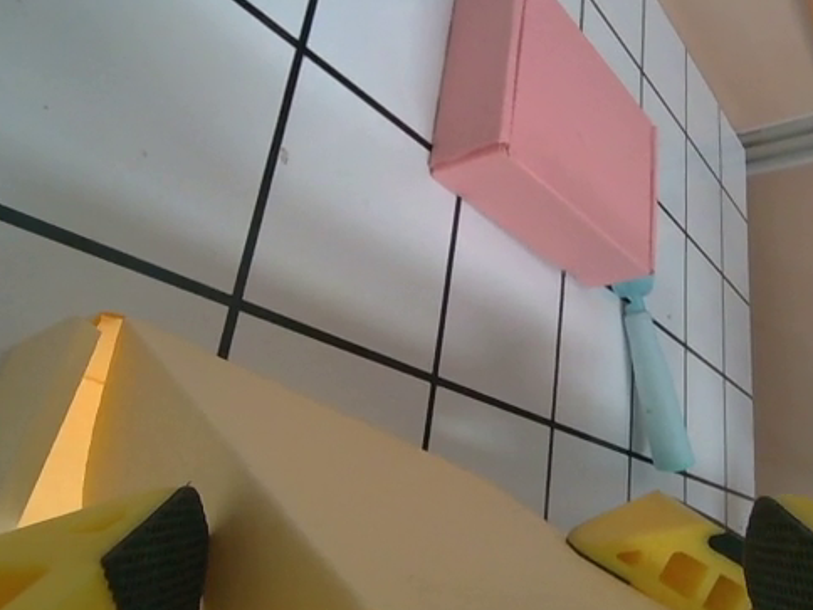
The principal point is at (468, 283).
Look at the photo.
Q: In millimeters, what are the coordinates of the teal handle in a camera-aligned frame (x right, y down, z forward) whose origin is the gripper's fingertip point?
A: (119, 30, 333)
